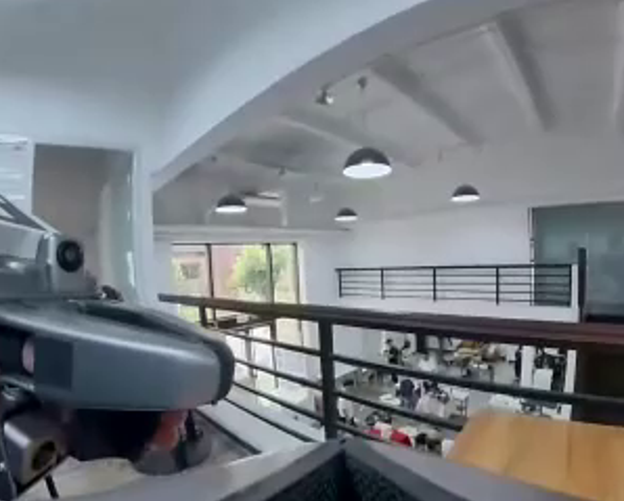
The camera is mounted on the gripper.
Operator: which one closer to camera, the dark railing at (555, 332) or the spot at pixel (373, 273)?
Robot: the dark railing at (555, 332)
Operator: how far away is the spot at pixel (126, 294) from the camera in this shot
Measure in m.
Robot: about 2.83 m
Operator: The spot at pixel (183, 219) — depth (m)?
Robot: about 5.43 m
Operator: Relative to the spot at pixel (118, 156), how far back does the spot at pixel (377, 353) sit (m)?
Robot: about 5.15 m
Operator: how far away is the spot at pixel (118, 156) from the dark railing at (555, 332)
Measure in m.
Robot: about 3.32 m
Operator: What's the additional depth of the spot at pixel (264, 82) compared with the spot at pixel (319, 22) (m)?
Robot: about 0.27 m
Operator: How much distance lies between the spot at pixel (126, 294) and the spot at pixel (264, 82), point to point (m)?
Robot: about 2.34 m
